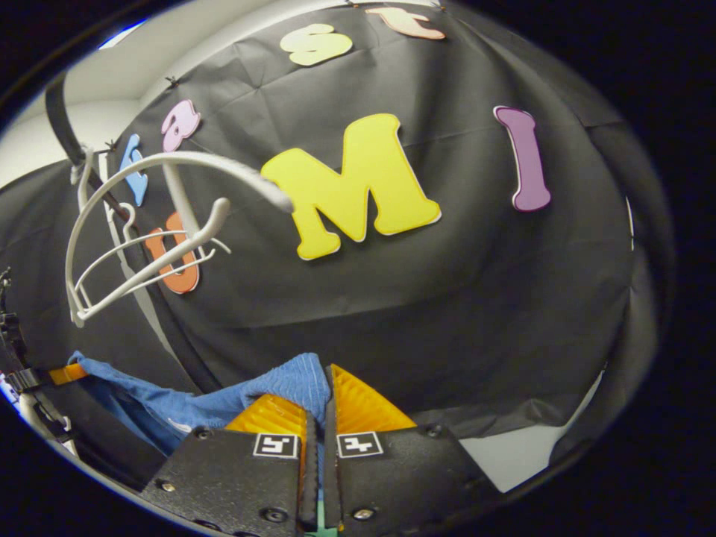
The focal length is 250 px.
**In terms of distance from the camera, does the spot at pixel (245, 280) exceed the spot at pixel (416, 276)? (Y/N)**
Y

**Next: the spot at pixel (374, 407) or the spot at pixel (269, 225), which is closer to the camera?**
spot at pixel (374, 407)

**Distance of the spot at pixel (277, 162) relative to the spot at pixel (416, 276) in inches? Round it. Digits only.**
18

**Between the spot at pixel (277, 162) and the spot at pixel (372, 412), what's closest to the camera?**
spot at pixel (372, 412)

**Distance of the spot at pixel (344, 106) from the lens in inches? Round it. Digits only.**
18

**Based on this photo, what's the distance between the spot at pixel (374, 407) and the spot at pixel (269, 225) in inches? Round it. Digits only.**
22

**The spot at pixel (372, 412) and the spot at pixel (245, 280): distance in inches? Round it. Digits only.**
25

